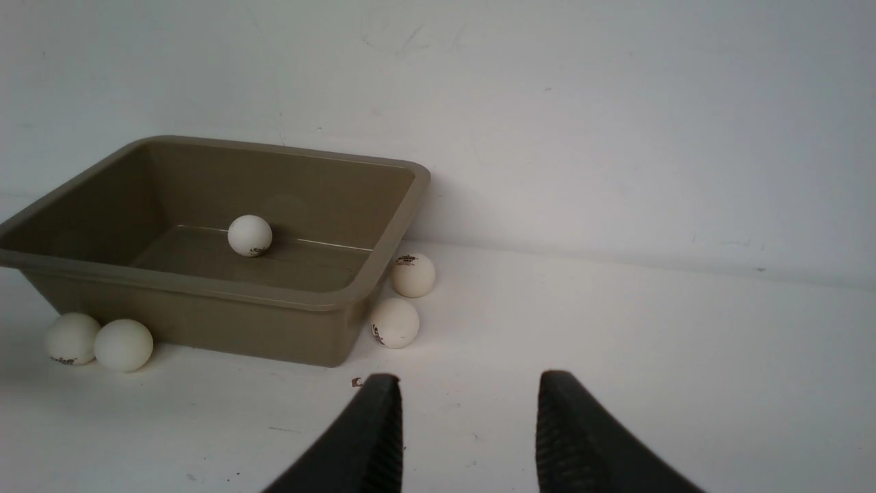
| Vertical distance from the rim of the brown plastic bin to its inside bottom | 0.097 m |
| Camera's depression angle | 32° |
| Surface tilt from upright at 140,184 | 5° |
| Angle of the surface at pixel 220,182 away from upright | 0° |
